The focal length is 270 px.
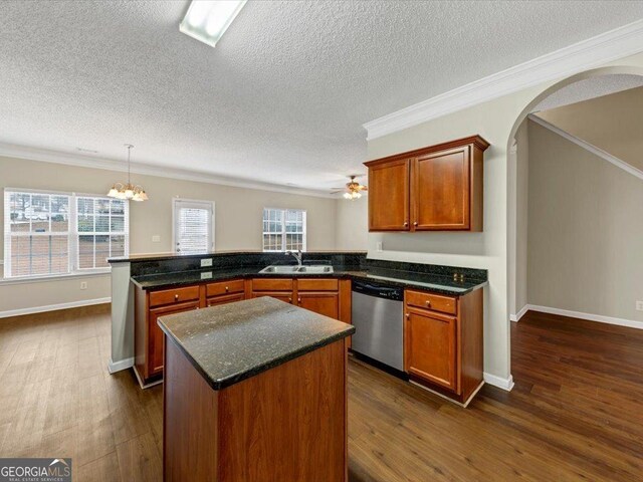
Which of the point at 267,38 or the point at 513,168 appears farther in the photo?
the point at 513,168

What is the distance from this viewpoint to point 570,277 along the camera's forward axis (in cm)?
422

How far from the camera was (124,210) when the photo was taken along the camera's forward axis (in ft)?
17.4

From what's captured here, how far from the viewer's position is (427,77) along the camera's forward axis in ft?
7.72

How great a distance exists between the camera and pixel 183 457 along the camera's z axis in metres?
1.16

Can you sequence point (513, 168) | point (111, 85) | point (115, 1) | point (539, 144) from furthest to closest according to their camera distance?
point (539, 144)
point (513, 168)
point (111, 85)
point (115, 1)

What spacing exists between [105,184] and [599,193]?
828 cm

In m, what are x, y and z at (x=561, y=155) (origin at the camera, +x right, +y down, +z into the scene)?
(3.82, -1.37, 4.30)

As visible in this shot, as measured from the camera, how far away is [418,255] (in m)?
2.96

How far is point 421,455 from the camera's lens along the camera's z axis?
1653mm

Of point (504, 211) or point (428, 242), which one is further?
point (428, 242)

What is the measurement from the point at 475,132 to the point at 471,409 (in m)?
2.38

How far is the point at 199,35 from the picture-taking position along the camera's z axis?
1815 mm

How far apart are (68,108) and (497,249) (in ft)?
15.3

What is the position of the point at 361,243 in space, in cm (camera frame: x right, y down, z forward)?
(124, 8, 842)

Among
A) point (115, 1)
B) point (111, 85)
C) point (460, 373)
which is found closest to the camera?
point (115, 1)

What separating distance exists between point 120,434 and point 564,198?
6.11 meters

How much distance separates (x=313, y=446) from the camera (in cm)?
116

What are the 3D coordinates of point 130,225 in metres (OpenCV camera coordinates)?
(-3.78, -0.31, 5.32)

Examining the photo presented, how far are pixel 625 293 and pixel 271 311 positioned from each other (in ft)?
16.7

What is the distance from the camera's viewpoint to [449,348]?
7.05ft

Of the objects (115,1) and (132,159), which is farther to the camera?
(132,159)

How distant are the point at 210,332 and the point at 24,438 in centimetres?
177
